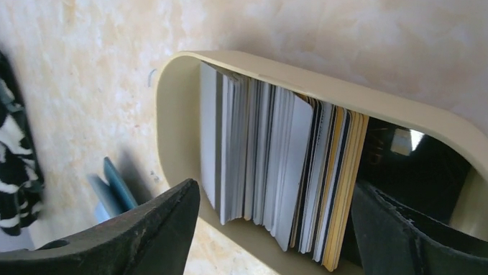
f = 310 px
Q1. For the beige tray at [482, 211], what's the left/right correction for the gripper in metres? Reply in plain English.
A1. The lateral shift required before the jaws line up with the beige tray is 0.079 m right.

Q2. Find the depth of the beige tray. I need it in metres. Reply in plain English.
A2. Seen from the camera, the beige tray lies at a depth of 0.116 m.

